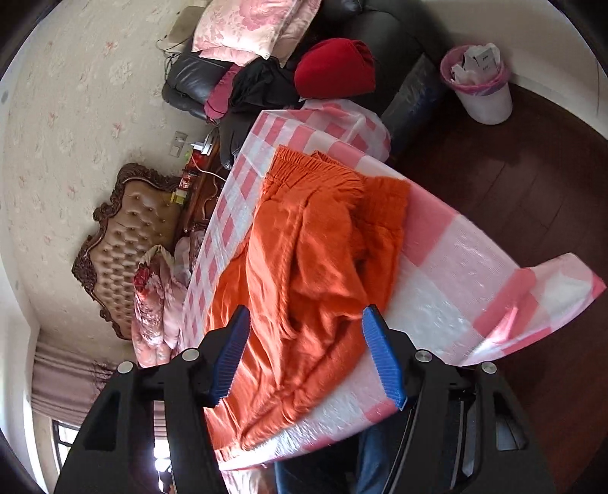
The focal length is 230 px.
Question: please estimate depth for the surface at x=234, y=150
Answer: 67.8 cm

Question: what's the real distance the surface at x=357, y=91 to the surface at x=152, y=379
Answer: 67.2 cm

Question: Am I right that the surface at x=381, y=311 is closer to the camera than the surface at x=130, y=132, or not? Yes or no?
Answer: yes

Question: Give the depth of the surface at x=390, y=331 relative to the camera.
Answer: 9.1 cm

